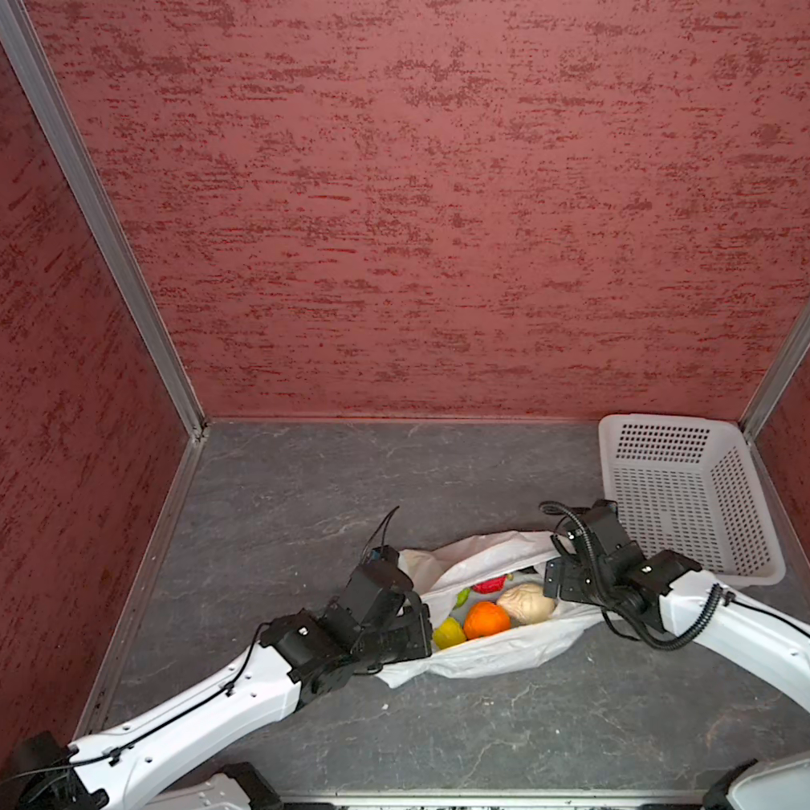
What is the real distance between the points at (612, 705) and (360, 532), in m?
0.52
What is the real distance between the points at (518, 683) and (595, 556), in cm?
31.3
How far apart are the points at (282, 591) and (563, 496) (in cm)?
54.9
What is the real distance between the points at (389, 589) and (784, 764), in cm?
43.7
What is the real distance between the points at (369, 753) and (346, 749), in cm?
3.4
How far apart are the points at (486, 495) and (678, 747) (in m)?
0.52
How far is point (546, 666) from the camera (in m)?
0.89
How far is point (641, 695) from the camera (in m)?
0.88
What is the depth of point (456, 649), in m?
0.77
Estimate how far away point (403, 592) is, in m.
0.63
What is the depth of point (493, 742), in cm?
83.2
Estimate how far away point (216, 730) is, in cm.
48.5
